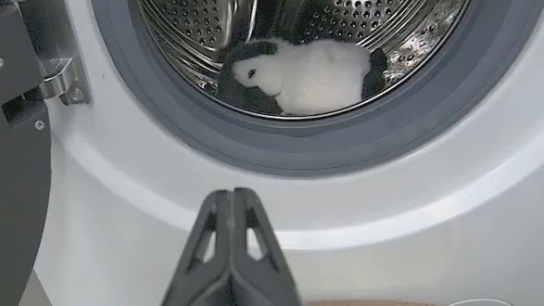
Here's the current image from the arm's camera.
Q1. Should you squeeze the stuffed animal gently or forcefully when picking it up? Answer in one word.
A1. Gently

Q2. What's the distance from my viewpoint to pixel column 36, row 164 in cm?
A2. Approx. 33.4cm

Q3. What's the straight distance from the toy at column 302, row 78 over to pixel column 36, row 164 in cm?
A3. Approx. 33.0cm

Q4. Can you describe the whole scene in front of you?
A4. I'm facing the front of a white washing machine with its round door open. A black and white stuffed animal that looks like a panda lies in the shiny metal drum, with a grey rubber seal around the opening. My dark gripper is visible at the bottom of the view.

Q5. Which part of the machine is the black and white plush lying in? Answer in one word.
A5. Drum

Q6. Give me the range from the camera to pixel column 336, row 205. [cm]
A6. Approx. 46.2cm

